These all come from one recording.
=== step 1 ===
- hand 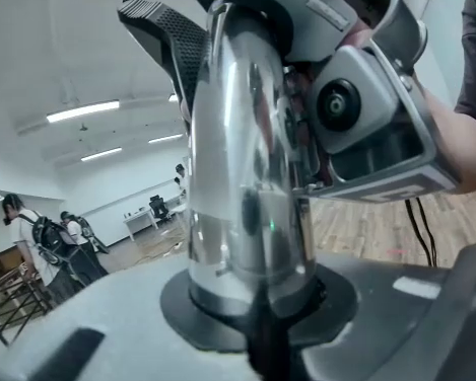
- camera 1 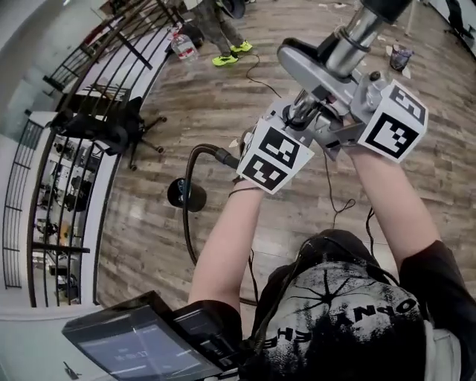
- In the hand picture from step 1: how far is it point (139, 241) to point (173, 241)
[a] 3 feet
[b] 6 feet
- b
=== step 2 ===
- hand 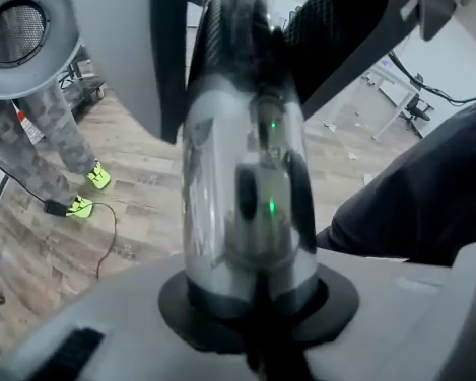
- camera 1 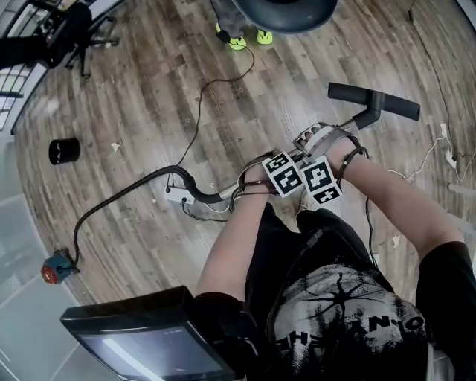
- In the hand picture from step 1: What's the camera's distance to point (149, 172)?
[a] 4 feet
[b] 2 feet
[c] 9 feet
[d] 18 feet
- d
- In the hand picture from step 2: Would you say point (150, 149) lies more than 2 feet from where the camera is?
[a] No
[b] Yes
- b
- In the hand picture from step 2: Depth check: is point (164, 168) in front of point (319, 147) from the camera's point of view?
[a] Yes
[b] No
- a
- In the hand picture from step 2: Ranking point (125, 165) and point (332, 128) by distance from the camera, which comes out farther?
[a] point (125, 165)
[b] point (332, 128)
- b
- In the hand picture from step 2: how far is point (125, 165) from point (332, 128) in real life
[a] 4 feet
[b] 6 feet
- b
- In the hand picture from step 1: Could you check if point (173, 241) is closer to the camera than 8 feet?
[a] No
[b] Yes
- a
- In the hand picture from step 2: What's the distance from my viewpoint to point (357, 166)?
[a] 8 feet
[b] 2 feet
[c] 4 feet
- c
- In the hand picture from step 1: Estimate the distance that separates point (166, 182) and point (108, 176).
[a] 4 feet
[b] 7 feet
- b
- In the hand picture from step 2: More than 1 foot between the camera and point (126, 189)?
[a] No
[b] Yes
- b
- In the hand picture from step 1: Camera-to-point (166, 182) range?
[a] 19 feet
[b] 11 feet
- a
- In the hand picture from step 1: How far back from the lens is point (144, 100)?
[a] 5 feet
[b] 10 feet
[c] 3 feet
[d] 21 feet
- b
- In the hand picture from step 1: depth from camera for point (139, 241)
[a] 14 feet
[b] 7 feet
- a
